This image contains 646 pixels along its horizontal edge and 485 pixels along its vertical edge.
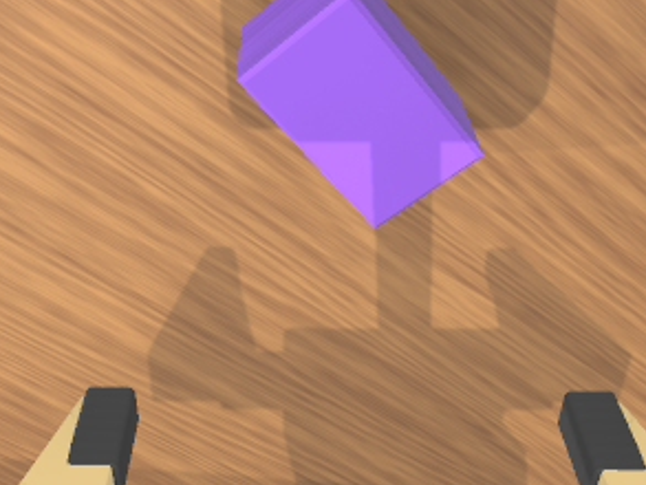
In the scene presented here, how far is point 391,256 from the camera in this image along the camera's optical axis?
0.283 metres

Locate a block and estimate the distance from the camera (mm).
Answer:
(356,91), 207 mm

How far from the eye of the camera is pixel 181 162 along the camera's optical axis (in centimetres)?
26.0

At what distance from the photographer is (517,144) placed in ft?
0.860

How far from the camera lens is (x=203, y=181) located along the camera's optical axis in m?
0.264

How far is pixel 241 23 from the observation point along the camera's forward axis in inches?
9.32

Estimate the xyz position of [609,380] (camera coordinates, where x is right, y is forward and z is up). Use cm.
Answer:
(10.5, 31.8, -5.0)

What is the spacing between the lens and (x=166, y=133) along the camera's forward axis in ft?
0.835

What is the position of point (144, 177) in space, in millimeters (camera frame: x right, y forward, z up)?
(-56, 263, 20)

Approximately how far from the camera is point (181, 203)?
0.881 ft

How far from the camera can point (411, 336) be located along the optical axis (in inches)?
11.92
